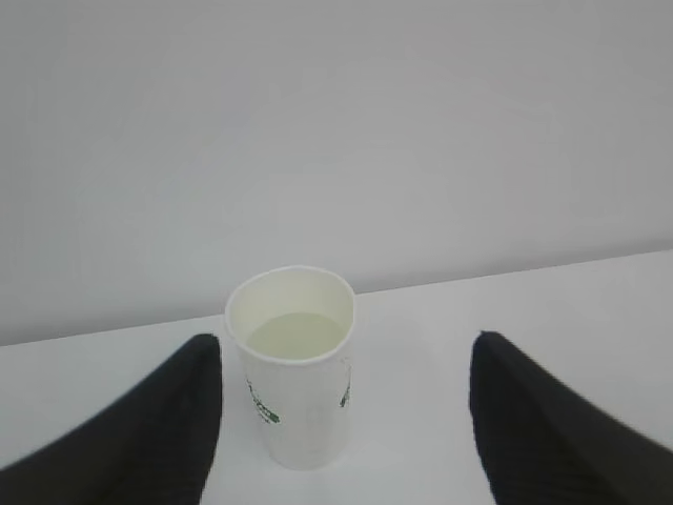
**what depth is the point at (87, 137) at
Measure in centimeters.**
40.0

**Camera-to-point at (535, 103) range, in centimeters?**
45.8

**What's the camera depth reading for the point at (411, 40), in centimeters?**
40.3

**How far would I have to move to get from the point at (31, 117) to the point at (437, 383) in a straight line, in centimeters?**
36.5

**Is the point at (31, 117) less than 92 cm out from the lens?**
Yes

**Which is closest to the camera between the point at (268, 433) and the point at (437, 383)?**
point at (268, 433)

